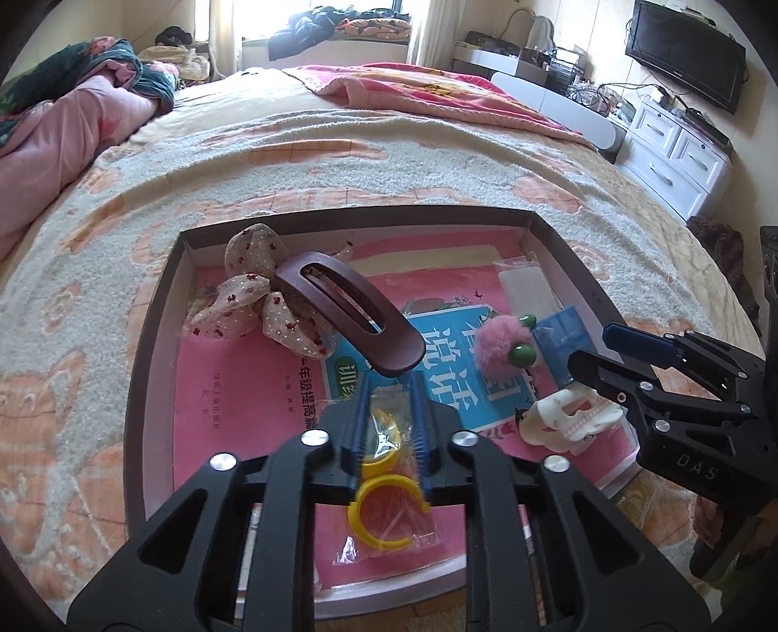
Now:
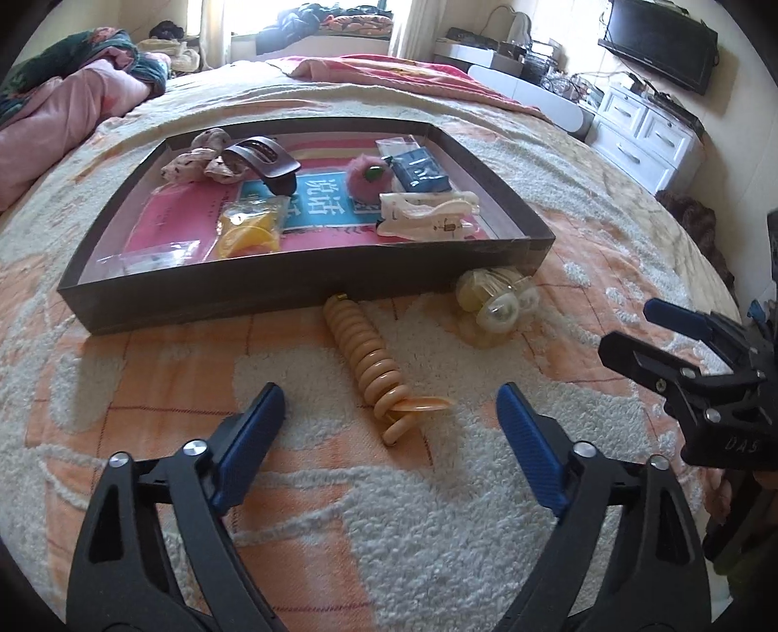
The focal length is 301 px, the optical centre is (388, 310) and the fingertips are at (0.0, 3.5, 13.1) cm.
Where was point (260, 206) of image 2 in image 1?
[376, 414]
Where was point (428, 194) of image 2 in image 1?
[579, 390]
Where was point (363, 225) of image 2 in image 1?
[503, 423]
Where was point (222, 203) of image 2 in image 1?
[304, 385]
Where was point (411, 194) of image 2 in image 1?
[564, 395]
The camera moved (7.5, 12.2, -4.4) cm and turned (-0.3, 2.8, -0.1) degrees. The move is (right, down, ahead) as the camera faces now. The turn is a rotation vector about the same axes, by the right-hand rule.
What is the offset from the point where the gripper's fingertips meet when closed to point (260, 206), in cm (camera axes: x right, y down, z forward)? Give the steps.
Match in image 1: (376, 414)
Lens distortion: too large to triangulate
Depth by eye ~ 18.2 cm
Right of the camera ~ -8.6 cm
Down from the camera ~ -7.0 cm
From the fingertips = (right, down, depth) - fingertips = (-8.6, -7.0, 18.2) - (0.0, 3.5, 13.1) = (-8.6, -10.5, 5.1) cm
Would the fingertips close on that exact spot? no
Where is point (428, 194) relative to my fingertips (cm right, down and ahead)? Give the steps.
Match in image 1: (579, 390)
Lens distortion: too large to triangulate
Depth by eye ~ 18.8 cm
Right of the camera ~ 2.7 cm
Down from the camera ~ -7.7 cm
From the fingertips = (right, down, depth) - fingertips = (2.7, -7.7, 18.8) - (0.0, 3.5, 13.1) = (2.7, -11.2, 5.7) cm
Would the fingertips close on that exact spot? no
